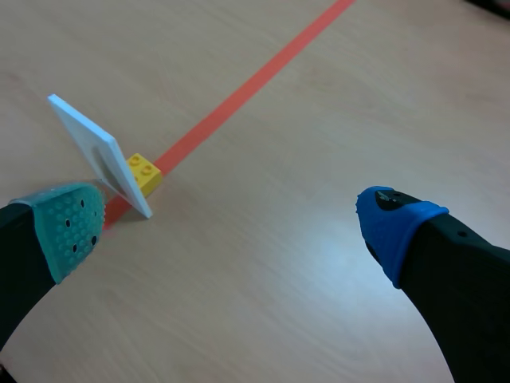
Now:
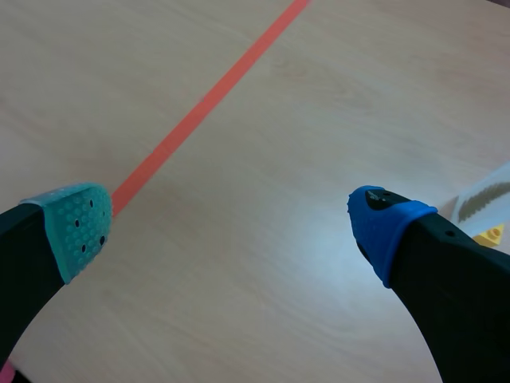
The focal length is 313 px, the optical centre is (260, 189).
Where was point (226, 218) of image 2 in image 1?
[242, 226]
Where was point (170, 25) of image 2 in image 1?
[199, 21]
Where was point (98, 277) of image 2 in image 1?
[100, 276]
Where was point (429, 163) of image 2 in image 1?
[458, 189]
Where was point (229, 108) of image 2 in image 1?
[253, 112]
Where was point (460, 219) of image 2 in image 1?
hidden
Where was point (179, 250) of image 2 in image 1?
[189, 256]
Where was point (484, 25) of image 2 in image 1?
out of view
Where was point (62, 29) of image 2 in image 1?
[89, 15]
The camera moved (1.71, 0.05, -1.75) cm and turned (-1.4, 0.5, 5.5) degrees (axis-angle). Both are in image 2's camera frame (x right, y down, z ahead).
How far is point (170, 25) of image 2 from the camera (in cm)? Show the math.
Same point in image 1: (199, 21)
Lens distortion: small
With the camera's turn undone = (199, 21) rotated by (1.4, -0.5, -5.5) degrees = (179, 18)
Shift in x = 179 - 170 = 9 px, too small to triangulate
Depth by eye: about 43.3 cm
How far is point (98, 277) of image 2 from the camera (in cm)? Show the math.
Same point in image 1: (100, 276)
Lens distortion: small
With the camera's turn undone = (100, 276) rotated by (1.4, -0.5, -5.5) degrees = (106, 283)
Shift in x = 106 - 98 = 8 px, too small to triangulate
Depth by eye: about 28.4 cm
